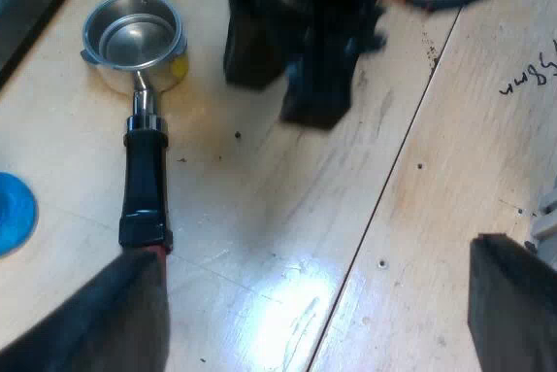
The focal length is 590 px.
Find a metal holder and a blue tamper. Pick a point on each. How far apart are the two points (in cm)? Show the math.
Metal holder: at (137, 36), depth ~ 37.9 cm
Blue tamper: at (6, 212), depth ~ 33.1 cm
Offset in the image plane ~ 12.3 cm
Depth offset = 37.9 - 33.1 = 4.8 cm
Straight-line distance = sqrt(offset in the image plane**2 + depth offset**2) = sqrt(12.3**2 + 4.8**2) = 13.2 cm
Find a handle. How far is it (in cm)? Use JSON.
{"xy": [145, 187], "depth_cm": 33.5}
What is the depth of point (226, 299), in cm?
34.2
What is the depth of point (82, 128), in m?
0.37
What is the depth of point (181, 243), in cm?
35.2
